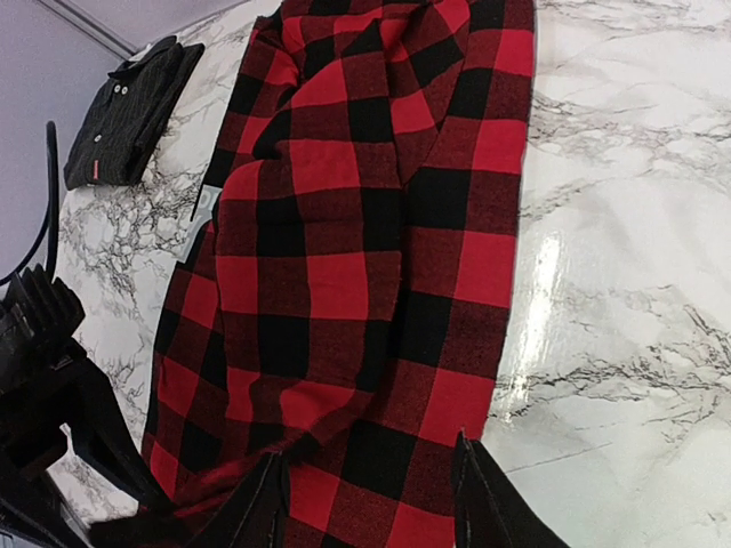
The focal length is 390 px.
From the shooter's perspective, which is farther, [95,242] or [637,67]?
[95,242]

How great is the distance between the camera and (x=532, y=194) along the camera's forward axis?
0.209 metres

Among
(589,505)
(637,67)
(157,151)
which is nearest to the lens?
(589,505)

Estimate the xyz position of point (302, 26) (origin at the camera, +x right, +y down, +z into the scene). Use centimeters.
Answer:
(-4.9, -22.3, 31.1)

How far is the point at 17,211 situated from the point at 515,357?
0.763 m

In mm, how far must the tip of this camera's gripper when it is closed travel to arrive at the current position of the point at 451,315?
126

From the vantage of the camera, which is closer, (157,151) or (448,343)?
(448,343)

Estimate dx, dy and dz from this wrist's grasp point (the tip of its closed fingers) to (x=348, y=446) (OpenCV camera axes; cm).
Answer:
(-0.5, 4.9, 11.7)

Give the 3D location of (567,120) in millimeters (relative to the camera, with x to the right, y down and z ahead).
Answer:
(131, -93, 208)

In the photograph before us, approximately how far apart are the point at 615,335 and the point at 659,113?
0.142 meters

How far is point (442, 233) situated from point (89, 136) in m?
0.559

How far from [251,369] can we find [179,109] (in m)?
0.347

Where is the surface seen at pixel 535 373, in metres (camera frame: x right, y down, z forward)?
(0.092, 0.053, 0.184)

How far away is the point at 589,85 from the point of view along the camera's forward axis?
0.206 meters

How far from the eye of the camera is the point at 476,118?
8.87 inches

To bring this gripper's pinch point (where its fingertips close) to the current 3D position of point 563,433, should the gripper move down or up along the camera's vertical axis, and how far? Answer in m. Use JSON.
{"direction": "down", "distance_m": 0.030}

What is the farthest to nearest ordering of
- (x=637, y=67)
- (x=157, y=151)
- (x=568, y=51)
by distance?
(x=157, y=151) > (x=568, y=51) > (x=637, y=67)

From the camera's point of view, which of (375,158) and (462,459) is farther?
(375,158)

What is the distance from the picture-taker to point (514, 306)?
198 millimetres

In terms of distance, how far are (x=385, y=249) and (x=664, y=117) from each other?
0.645 ft

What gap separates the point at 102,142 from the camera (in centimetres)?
43.5

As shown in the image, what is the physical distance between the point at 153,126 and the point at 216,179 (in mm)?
177

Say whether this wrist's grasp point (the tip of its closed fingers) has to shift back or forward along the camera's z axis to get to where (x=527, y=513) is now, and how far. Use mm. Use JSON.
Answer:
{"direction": "back", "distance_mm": 33}

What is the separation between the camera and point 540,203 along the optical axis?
0.205 m

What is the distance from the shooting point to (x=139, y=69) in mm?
445

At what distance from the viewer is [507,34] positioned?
22.5 cm

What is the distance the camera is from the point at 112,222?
1.397 feet
